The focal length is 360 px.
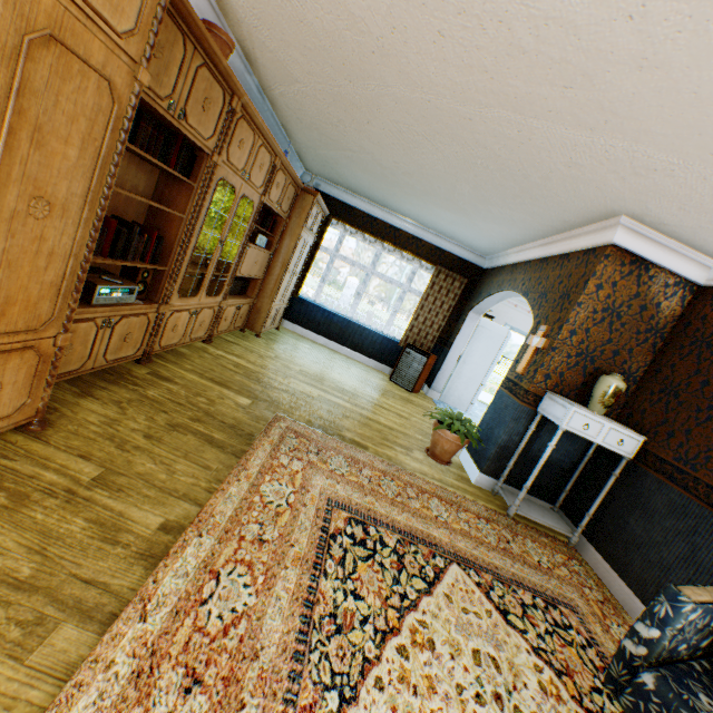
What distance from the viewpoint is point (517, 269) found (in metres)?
5.86

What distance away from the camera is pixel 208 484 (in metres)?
2.27

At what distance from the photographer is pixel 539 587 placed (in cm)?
273

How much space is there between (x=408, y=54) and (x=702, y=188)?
7.79ft

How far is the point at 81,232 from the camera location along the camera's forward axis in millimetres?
1804

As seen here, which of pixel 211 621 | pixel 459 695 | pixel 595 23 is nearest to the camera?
pixel 211 621

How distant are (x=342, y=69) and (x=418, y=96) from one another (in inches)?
29.5

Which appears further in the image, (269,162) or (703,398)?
(269,162)

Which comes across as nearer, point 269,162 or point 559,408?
point 559,408

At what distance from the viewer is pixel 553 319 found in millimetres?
4109

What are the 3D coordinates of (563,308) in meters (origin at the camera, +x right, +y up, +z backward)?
(2.32, 0.54, -4.01)

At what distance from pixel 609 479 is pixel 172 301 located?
15.4 feet

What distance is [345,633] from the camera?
1.68 meters

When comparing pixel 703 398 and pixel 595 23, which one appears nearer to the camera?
pixel 595 23

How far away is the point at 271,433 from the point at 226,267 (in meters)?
2.45

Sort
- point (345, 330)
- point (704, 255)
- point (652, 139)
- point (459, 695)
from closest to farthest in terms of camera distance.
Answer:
point (459, 695) < point (652, 139) < point (704, 255) < point (345, 330)

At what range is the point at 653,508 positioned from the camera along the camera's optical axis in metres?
3.17

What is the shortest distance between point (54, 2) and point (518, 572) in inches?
161

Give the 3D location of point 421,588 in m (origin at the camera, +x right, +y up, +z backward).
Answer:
(0.40, -1.41, -2.17)

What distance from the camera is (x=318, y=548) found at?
212 centimetres

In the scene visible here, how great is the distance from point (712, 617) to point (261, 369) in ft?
14.4

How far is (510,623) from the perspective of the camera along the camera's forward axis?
2.22 meters

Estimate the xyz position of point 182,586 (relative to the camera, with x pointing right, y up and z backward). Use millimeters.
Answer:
(-753, -994, -1540)
